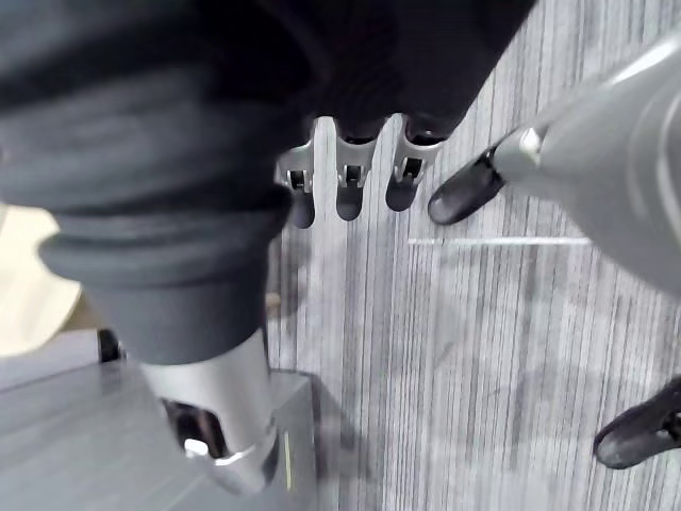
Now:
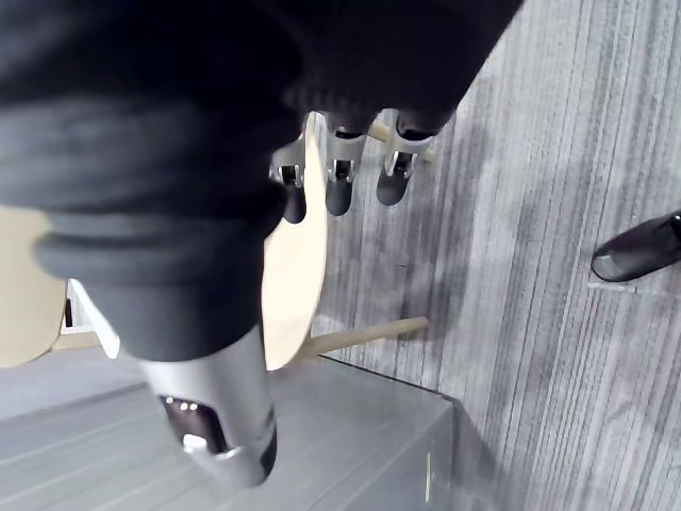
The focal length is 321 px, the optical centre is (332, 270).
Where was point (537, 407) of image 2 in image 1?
[382, 364]
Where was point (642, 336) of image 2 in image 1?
[452, 281]
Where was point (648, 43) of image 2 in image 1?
hidden
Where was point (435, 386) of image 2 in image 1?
[293, 365]
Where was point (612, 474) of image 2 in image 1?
[447, 411]
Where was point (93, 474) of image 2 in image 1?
out of view
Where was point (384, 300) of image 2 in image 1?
hidden
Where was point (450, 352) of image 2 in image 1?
[304, 327]
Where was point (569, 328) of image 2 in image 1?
[398, 283]
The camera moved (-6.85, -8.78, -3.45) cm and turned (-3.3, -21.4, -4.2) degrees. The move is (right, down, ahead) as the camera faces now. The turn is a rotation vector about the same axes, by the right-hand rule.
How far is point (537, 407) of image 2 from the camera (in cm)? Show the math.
Same point in image 1: (382, 364)
Lens distortion: small
Corrected for the turn = (382, 364) rotated by (3.3, 21.4, 4.2) degrees = (509, 364)
Shift in y = 364 − 407 = -43 px
Pixels from centre = 364 − 270 = 94 px
Depth = (focal length × move down − pixels from centre × move ahead) ÷ shift = (321 × (-8.78) − 94 × (-3.45)) ÷ (-43) = (-2818.38 − (-324.3)) ÷ (-43) = -2494.08 ÷ (-43) = 58.0 cm
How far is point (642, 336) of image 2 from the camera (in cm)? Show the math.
Same point in image 1: (452, 281)
Lens distortion: small
Corrected for the turn = (452, 281) rotated by (3.3, 21.4, 4.2) degrees = (619, 279)
Shift in y = 279 − 336 = -57 px
Pixels from centre = 279 − 270 = 9 px
Depth = (focal length × move down − pixels from centre × move ahead) ÷ shift = (321 × (-8.78) − 9 × (-3.45)) ÷ (-57) = (-2818.38 − (-31.05)) ÷ (-57) = -2787.33 ÷ (-57) = 48.9 cm
